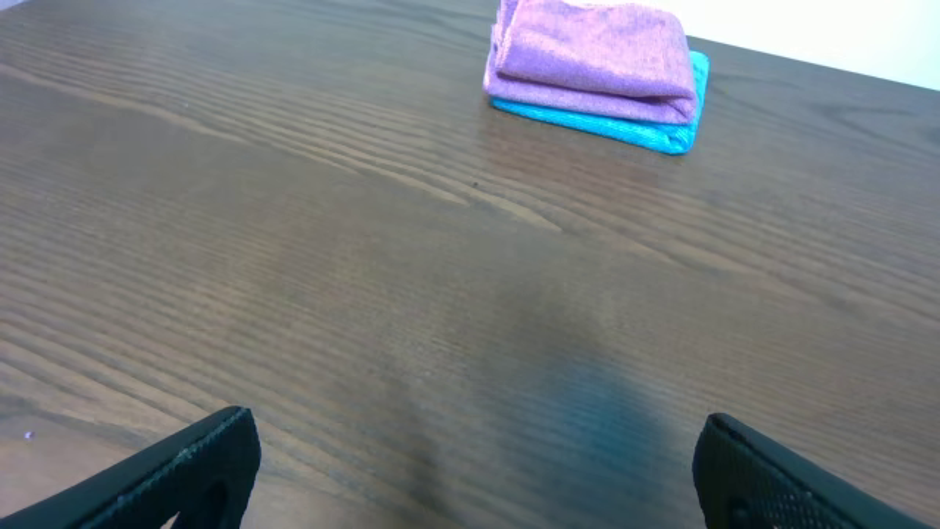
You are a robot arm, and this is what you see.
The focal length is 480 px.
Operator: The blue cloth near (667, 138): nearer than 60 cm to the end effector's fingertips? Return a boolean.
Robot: True
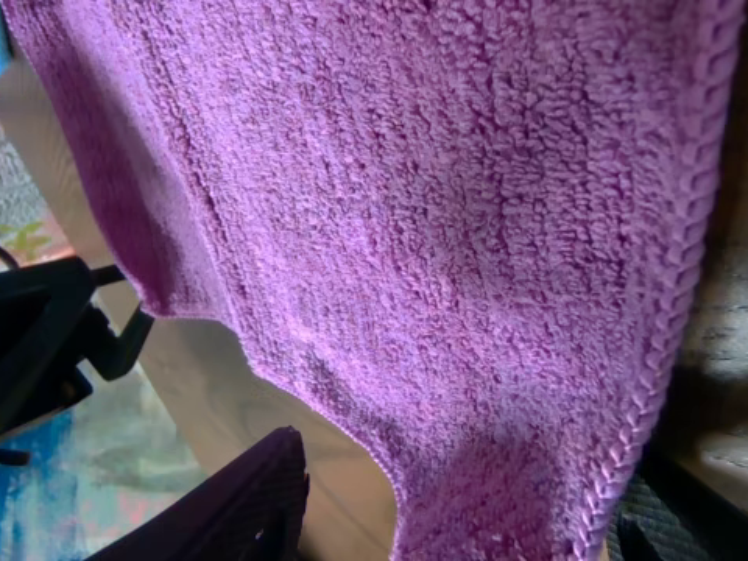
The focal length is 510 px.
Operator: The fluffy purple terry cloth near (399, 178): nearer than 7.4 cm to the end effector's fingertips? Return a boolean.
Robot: True
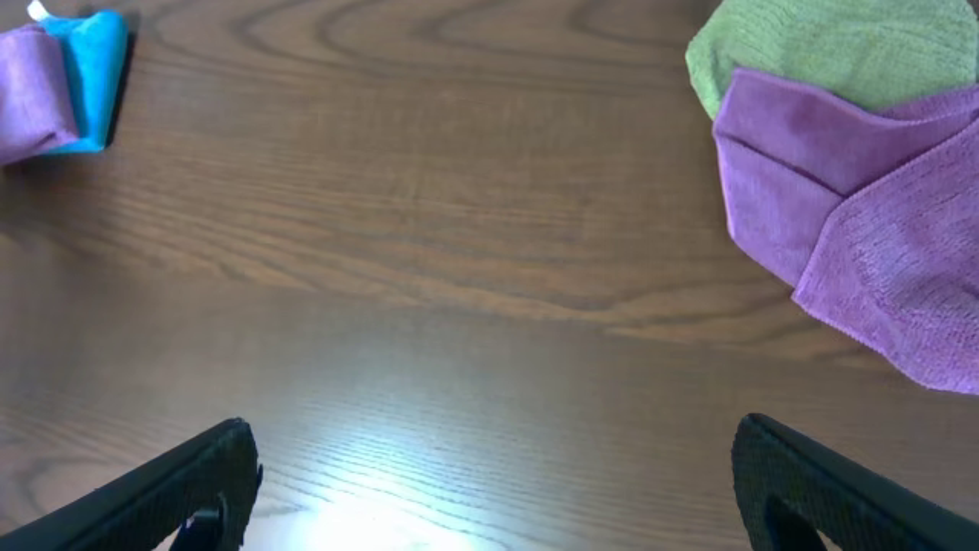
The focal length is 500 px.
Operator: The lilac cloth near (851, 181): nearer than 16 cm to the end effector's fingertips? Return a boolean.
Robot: False
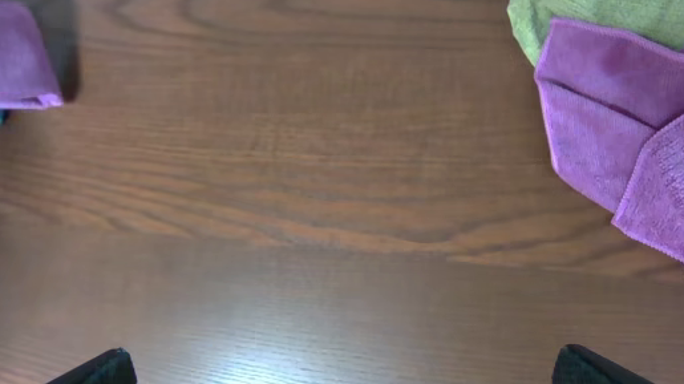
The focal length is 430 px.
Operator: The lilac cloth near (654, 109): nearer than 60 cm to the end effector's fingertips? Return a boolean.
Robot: True
